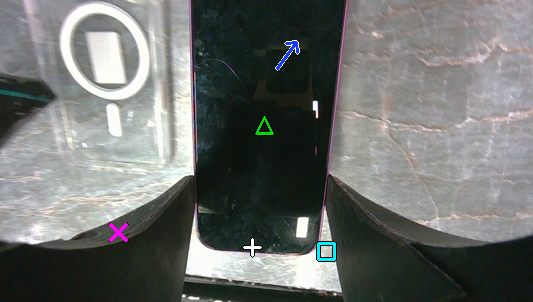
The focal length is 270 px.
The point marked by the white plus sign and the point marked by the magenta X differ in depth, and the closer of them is the point marked by the magenta X.
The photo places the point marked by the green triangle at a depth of 5.4 in.
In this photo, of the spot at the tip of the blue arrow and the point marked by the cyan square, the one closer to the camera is the spot at the tip of the blue arrow.
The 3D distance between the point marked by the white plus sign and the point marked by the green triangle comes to 2.9 in.
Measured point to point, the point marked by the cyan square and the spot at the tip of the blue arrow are 5.9 in apart.
